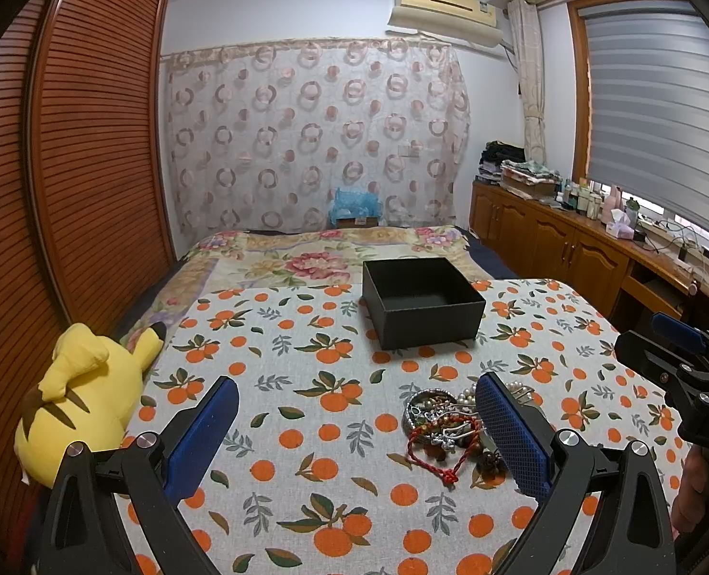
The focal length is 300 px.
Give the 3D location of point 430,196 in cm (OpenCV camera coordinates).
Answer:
(59.1, -71.2, 218.0)

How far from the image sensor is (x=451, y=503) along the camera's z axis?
174 millimetres

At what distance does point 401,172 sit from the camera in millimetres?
2108

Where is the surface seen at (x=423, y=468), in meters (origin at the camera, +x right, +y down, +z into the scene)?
(0.057, 0.149, 0.207)

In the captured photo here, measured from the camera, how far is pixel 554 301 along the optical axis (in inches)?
16.89

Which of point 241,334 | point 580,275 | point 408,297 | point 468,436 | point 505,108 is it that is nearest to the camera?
point 468,436

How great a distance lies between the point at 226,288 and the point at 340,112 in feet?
5.148

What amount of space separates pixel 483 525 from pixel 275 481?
169 millimetres

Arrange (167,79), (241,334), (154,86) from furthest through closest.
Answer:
(167,79) → (154,86) → (241,334)

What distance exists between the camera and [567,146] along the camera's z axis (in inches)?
59.16

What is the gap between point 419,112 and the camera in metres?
1.885

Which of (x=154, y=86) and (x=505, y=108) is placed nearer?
(x=154, y=86)

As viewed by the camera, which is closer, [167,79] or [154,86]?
[154,86]

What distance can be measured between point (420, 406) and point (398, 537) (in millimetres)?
126

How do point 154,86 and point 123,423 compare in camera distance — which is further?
point 154,86

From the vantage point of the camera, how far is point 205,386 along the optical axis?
27.7cm

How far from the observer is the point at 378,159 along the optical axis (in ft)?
6.751

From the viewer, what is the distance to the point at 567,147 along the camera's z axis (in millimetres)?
1503

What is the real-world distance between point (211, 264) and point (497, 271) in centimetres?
123.1

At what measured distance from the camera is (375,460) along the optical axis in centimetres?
21.5

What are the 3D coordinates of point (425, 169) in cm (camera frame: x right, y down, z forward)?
(53.8, -91.0, 208.9)

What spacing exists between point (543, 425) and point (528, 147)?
2379 millimetres

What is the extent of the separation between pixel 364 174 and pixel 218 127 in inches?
45.79
